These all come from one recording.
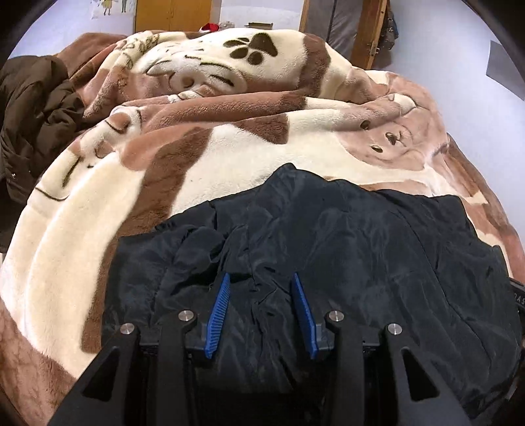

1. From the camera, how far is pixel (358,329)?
Pixel (358,329) sits about 2.5in away.
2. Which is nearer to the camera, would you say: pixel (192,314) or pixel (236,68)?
Pixel (192,314) sits closer.
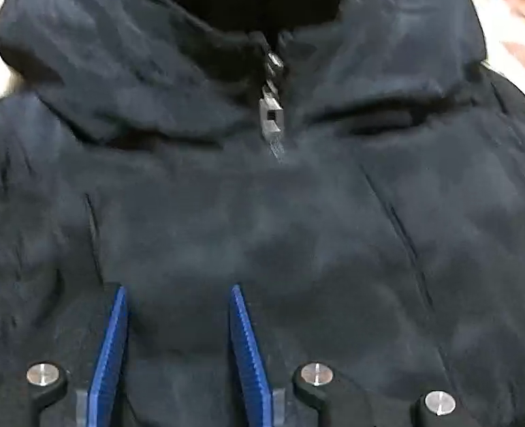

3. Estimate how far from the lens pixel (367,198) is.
It's 6.8in away.
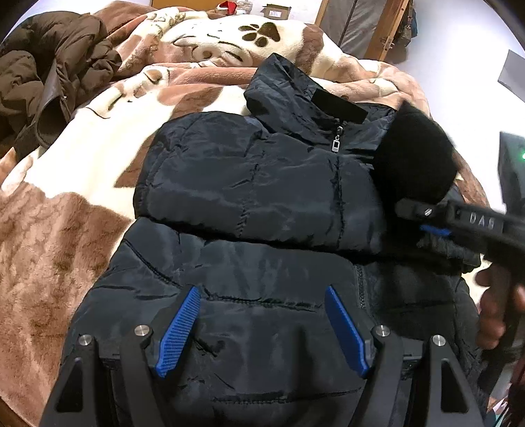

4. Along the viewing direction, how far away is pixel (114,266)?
The depth is 5.3in.
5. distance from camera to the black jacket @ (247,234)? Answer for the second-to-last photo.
The camera is 6.0in from the black jacket @ (247,234).
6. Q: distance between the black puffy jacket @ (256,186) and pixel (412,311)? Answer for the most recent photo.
Close to 8.2in.
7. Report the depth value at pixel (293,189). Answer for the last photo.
Its depth is about 8.1in.
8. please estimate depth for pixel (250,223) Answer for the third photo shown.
Approximately 7.2in.
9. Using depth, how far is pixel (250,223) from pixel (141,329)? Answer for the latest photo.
5.1in
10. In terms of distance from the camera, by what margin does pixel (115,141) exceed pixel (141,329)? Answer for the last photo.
About 7.9in further away.
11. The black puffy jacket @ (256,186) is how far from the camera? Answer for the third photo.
I'd say 7.9in.
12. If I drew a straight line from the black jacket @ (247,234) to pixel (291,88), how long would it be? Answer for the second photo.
The distance is about 3.7in.
